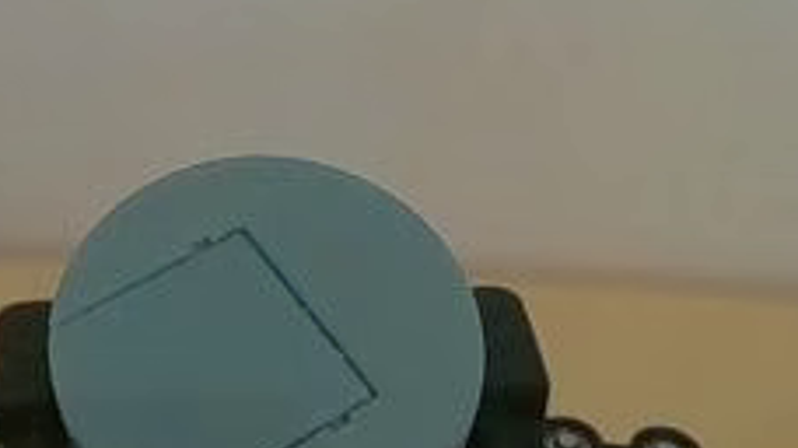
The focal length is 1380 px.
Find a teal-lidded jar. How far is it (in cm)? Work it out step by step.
Pixel: (253, 379)
Edge pixels: (50, 385), (481, 385)
Size in pixels = 481 - 50 = 431 px
True size ~ 4.9 cm
Depth = focal length * true size / size in pixels = 1380 * 4.9 / 431 = 15.7 cm
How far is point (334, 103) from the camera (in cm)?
34.4
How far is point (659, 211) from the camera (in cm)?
34.6
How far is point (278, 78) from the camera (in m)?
0.342
